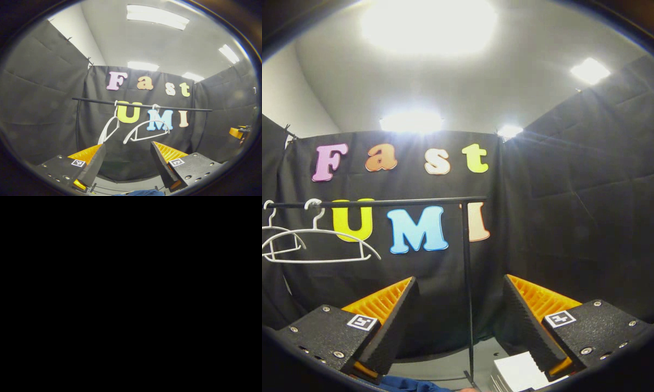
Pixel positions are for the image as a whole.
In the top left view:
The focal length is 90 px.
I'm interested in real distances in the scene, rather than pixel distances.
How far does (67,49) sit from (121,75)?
90.2 centimetres

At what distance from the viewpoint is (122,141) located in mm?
918

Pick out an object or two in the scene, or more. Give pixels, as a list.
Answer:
- blue clothes (142, 193)

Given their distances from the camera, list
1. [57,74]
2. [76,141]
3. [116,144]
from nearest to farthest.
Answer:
[76,141] < [57,74] < [116,144]

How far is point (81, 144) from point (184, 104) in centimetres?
158.3

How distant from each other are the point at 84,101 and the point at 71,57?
0.70m

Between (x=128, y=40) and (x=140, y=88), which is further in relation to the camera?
(x=128, y=40)

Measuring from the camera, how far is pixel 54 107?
0.60 metres

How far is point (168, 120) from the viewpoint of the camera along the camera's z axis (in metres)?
1.06

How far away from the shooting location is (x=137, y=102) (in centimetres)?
118.7

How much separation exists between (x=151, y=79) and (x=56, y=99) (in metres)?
1.30

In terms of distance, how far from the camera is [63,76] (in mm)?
717

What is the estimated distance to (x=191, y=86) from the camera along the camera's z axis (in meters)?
1.27

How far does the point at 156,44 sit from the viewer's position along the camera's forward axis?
1.93 m

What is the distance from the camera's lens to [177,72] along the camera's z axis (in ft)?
10.95

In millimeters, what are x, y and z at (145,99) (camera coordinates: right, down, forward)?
(201, 15, 1208)

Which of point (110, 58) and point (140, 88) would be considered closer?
point (140, 88)

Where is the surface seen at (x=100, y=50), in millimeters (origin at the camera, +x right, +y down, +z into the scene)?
(-1006, -1832, 2409)
